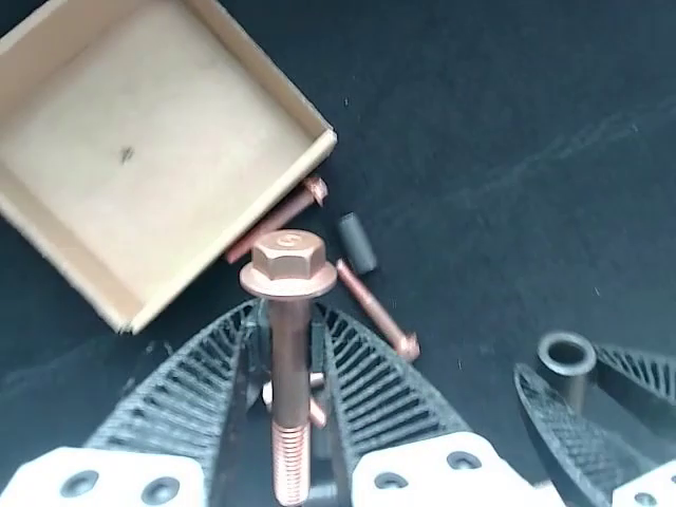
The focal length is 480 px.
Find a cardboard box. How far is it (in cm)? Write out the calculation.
Location: (138, 137)
Edges: (24, 235), (246, 33)
Apparent span = √((246 − 24)² + (235 − 33)²) = 300 px
Physical span ≈ 16.4 cm
Distance = focal length × physical span ÷ apparent span = 480 × 16.4 ÷ 300 = 26.2 cm
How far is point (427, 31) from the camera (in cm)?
31.5
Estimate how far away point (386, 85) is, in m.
0.309
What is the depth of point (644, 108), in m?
0.336
